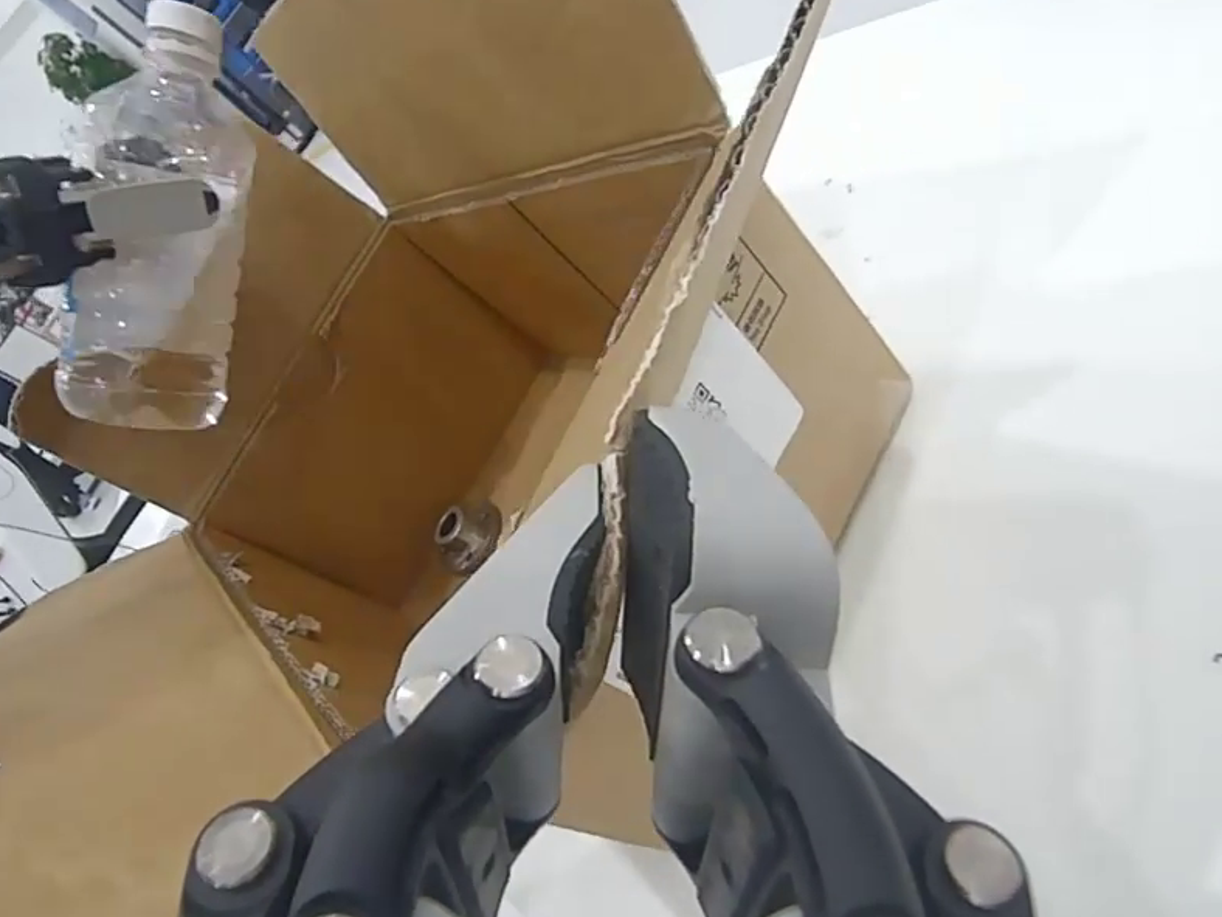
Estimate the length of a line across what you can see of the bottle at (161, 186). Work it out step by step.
True size ≈ 18.3 cm
Edge pixels: (134, 425), (182, 3)
Apparent size = sqrt((182 - 134)^2 + (425 - 3)^2) = 425 px
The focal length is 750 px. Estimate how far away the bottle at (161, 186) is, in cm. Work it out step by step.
Depth = focal length * true size / apparent size = 750 * 18.3 / 425 = 32.3 cm
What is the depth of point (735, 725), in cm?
7.2
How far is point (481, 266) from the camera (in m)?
0.433
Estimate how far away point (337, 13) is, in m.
0.324
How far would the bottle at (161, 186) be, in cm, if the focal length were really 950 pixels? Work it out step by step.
Depth = focal length * true size / apparent size = 950 * 18.3 / 425 = 40.9 cm
